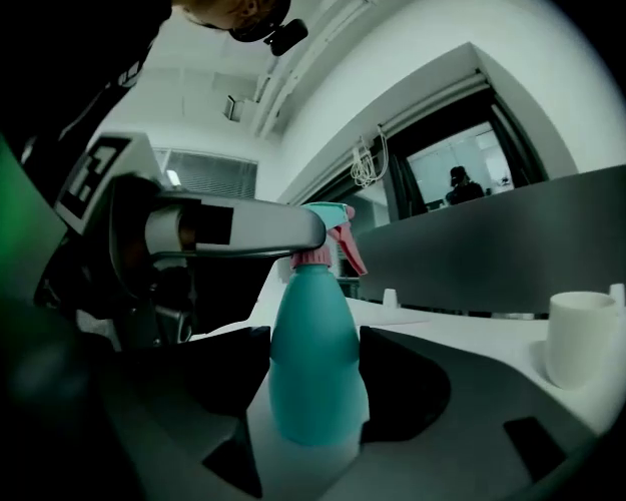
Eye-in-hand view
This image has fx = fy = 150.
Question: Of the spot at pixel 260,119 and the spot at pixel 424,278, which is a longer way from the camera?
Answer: Of the spot at pixel 260,119 and the spot at pixel 424,278, the more distant from the viewpoint is the spot at pixel 260,119.

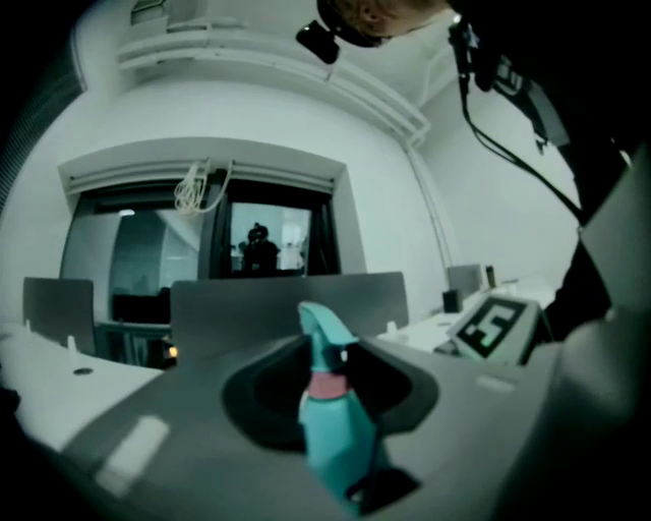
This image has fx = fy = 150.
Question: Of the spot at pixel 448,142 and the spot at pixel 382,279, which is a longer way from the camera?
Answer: Of the spot at pixel 448,142 and the spot at pixel 382,279, the more distant from the viewpoint is the spot at pixel 448,142.

